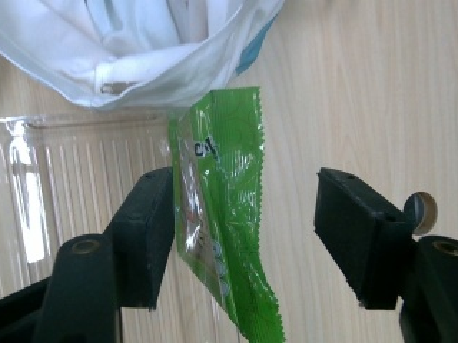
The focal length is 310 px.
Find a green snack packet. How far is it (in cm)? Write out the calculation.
Location: (218, 132)
Edges: (210, 94), (233, 321)
Size in pixels = sqrt((233 - 210)^2 + (321 - 94)^2) = 228 px
True size ≈ 10.1 cm
Distance = focal length * true size / size in pixels = 310 * 10.1 / 228 = 13.7 cm
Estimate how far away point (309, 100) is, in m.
0.31
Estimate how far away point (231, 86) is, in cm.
28.6
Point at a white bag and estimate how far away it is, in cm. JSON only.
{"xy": [108, 53], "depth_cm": 20.4}
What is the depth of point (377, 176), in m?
0.33
